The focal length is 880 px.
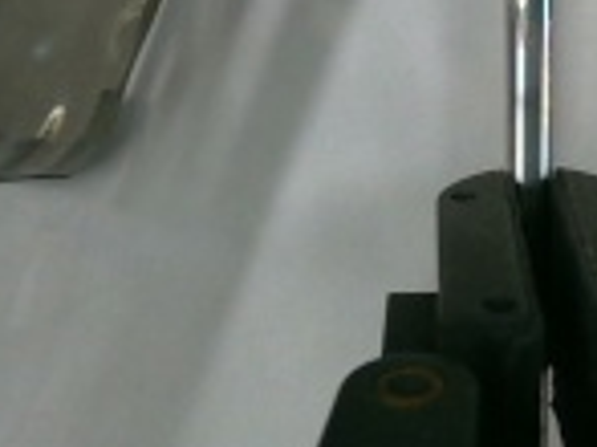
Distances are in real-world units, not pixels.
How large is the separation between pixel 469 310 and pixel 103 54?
59 millimetres

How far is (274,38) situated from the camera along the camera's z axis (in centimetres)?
11.8

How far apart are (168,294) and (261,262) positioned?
1.3cm

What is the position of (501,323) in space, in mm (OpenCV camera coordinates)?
(17, 8, 71)

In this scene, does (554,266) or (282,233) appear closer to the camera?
(554,266)

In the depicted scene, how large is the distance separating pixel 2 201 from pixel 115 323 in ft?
0.073

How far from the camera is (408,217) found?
116 mm

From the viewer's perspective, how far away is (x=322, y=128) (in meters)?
0.117

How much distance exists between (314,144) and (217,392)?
36 mm

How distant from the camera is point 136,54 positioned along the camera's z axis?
0.119 metres

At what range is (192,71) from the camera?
12.0 cm

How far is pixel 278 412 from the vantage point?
0.121 m

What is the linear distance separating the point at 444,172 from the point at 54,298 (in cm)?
5.5

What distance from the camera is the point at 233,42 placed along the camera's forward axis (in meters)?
0.119

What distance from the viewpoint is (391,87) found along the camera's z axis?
115mm

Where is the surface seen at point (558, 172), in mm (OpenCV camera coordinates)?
(31, -6, 101)

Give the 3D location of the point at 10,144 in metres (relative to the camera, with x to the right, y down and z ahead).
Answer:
(-0.030, -0.008, 0.099)

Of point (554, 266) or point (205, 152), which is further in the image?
point (205, 152)

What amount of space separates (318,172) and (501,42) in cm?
2.9

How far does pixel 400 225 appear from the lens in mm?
116
